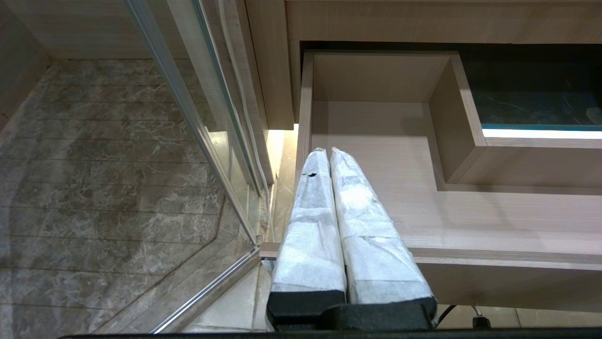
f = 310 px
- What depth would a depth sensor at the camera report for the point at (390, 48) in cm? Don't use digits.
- Fifty-seven centimetres
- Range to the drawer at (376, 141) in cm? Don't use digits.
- Sixty centimetres
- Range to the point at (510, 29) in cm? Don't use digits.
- Forty-eight centimetres
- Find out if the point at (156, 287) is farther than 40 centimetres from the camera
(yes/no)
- Yes
